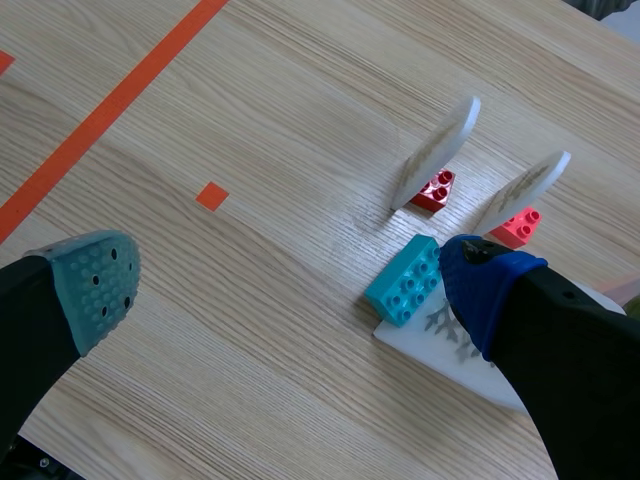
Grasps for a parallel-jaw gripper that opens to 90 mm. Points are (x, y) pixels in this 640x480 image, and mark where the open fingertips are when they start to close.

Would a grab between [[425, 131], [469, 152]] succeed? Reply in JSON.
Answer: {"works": true}

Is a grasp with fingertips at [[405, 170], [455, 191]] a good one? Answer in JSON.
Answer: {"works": false, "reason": "misses"}

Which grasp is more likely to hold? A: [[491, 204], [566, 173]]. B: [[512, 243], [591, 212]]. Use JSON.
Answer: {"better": "A", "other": "misses"}

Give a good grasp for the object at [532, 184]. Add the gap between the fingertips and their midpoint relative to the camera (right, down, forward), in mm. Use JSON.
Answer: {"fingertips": [[514, 174], [547, 197]], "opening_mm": 29, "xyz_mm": [148, -38, 280]}

